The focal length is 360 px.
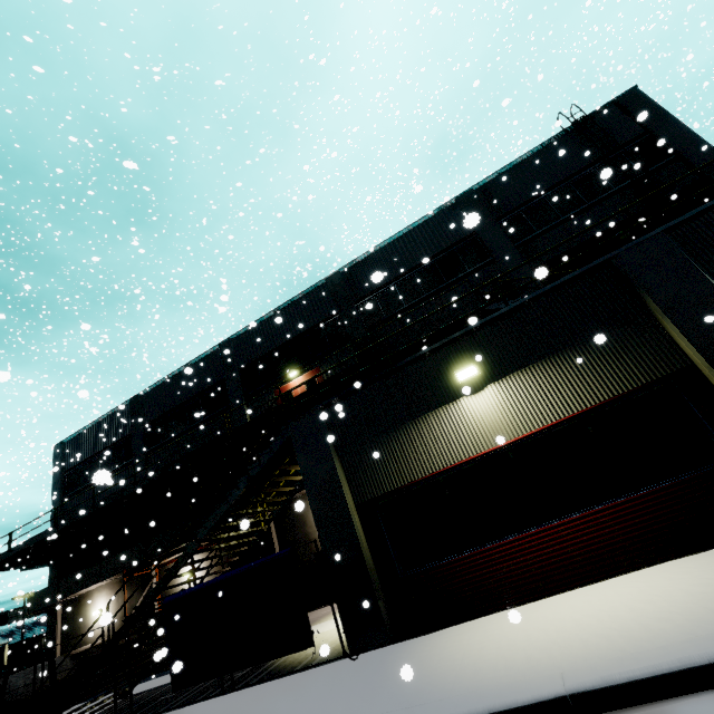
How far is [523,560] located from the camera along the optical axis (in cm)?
646

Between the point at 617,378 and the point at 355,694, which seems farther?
the point at 617,378

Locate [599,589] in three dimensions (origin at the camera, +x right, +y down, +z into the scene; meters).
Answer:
(3.57, 3.42, 5.25)

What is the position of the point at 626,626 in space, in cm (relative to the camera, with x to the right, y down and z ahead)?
(298, 298, 396)

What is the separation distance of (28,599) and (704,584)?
102ft

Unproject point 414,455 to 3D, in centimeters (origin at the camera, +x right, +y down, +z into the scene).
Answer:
(125, 215, 778)

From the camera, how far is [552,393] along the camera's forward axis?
7039mm

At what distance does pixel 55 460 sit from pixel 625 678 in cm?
3329

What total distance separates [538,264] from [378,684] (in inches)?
626

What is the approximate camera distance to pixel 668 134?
15.0 meters

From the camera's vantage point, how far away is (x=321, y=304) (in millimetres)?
20156

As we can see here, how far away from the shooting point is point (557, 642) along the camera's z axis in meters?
4.20

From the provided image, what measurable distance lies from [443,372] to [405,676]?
17.4ft

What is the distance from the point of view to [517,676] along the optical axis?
3797 mm

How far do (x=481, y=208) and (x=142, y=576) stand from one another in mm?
26405

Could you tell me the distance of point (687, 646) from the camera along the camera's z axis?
3.14 meters

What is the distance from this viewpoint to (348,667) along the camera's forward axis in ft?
20.1

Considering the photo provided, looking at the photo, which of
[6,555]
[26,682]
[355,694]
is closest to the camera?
[355,694]

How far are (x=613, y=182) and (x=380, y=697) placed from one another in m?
19.7

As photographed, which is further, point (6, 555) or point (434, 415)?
point (6, 555)

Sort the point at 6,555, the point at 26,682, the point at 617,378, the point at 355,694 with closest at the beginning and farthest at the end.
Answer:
the point at 355,694 → the point at 617,378 → the point at 26,682 → the point at 6,555

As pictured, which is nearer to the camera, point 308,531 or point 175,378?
point 308,531

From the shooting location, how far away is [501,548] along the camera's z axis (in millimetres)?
6652
